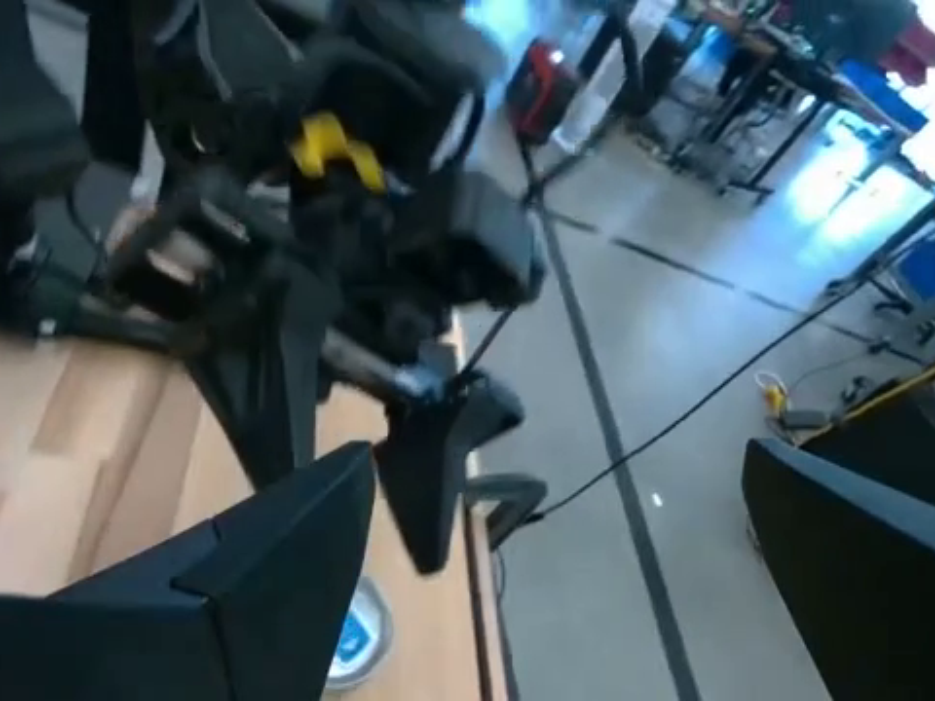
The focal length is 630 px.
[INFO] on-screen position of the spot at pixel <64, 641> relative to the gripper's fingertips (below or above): below
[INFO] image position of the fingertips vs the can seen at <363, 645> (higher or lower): higher
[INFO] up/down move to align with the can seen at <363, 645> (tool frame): 24 centimeters down
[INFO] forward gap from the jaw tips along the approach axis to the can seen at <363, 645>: 20 centimeters
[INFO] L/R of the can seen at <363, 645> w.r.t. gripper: left
